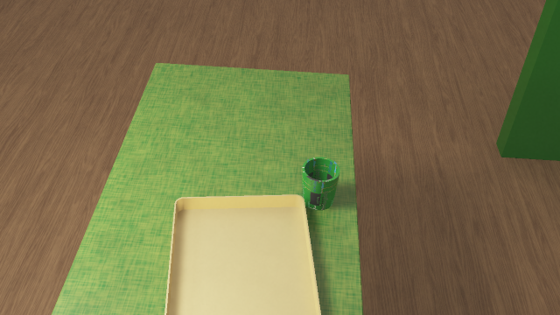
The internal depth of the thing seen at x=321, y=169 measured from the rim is 8 cm.
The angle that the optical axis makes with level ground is 40°.
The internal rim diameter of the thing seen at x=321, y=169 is 6 cm.
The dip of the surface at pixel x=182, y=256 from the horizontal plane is 0°.
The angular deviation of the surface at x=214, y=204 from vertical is 2°.
